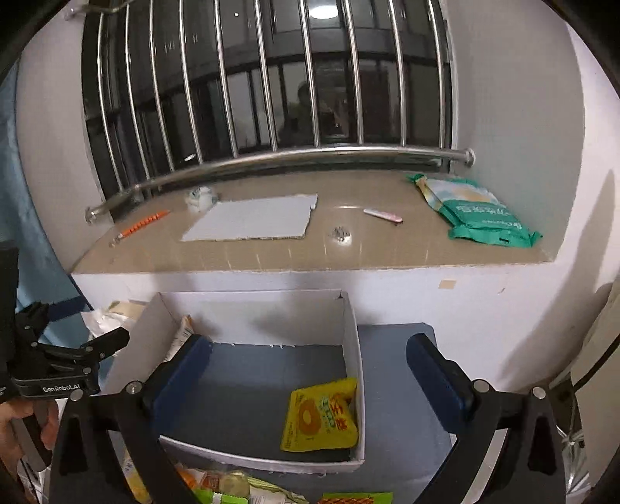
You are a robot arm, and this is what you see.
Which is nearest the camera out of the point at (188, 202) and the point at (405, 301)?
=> point at (405, 301)
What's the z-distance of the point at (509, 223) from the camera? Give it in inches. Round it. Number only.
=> 13
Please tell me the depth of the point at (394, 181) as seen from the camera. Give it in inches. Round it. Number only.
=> 24
